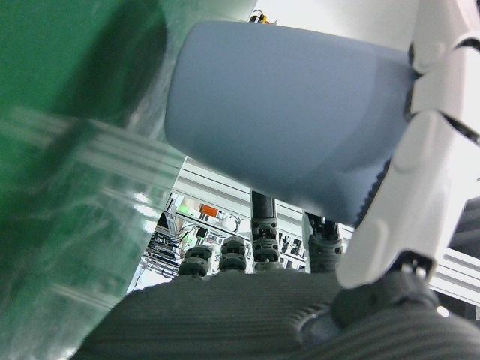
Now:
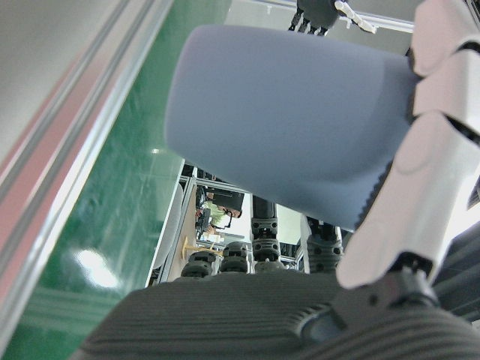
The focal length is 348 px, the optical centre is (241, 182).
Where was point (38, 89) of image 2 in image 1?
out of view
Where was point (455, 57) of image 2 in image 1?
moved
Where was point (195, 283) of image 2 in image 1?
on the gripper
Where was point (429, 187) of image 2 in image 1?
moved
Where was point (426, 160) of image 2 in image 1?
moved
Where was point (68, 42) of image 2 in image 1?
out of view
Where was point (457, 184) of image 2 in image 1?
moved
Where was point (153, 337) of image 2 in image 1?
on the gripper
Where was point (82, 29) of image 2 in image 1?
out of view
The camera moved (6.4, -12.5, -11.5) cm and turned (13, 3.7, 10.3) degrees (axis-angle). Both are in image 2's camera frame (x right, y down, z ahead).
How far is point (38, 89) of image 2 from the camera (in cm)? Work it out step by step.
Match in image 1: out of view, so can't triangulate
Depth ≈ 47.4 cm
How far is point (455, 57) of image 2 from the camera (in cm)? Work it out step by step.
Match in image 1: it moved, so can't triangulate
Depth ≈ 7.9 cm
